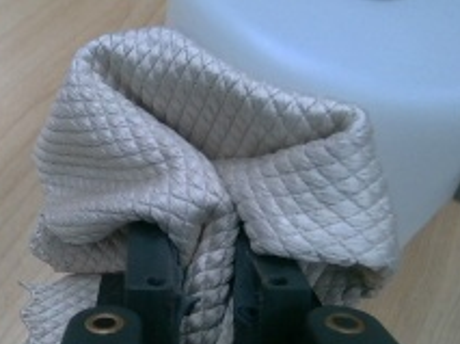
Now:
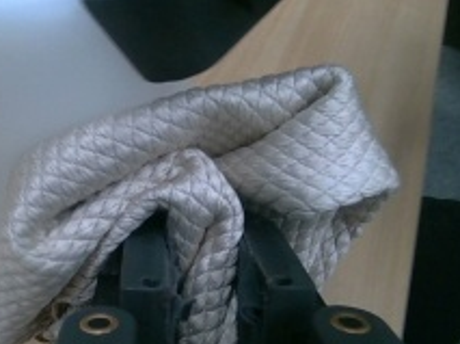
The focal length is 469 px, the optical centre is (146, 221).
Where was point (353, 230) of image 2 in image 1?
moved
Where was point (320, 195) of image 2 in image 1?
moved
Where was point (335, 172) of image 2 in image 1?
moved
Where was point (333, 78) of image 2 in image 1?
moved
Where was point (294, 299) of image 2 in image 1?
on the gripper
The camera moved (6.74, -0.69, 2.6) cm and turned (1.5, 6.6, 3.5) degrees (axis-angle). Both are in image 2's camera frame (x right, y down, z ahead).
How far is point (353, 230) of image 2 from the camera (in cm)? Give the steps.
Match in image 1: it moved, so can't triangulate
Estimated depth ≈ 10.0 cm
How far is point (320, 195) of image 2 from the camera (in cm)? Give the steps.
Match in image 1: it moved, so can't triangulate
Estimated depth ≈ 8.8 cm
